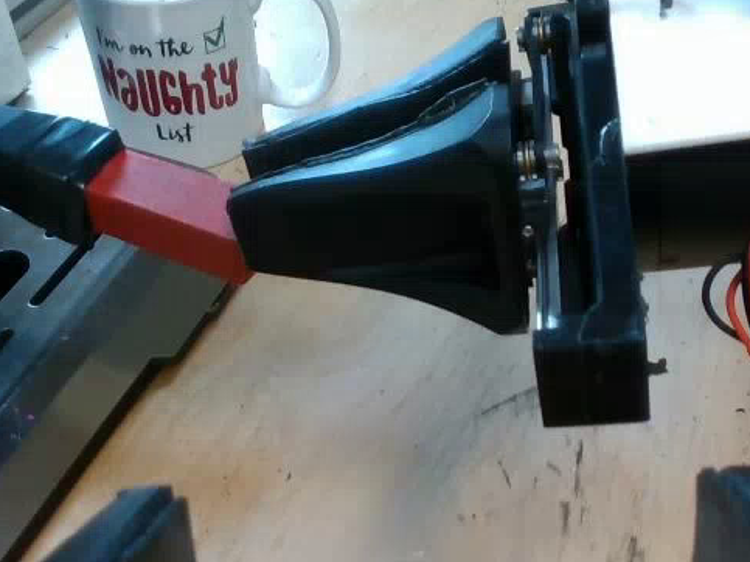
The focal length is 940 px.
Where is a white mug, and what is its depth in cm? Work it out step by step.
Position in the image: (166, 8)
Edge pixels: (90, 55), (339, 55)
Size in pixels = 339 − 90 = 249 px
Physical size ≈ 12.1 cm
Distance from the camera = focal length × physical size ÷ size in pixels = 940 × 12.1 ÷ 249 = 45.7 cm
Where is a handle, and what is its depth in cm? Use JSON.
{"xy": [274, 93], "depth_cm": 49.9}
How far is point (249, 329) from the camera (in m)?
0.42
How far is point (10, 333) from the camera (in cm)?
33.7
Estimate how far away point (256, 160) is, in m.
0.24
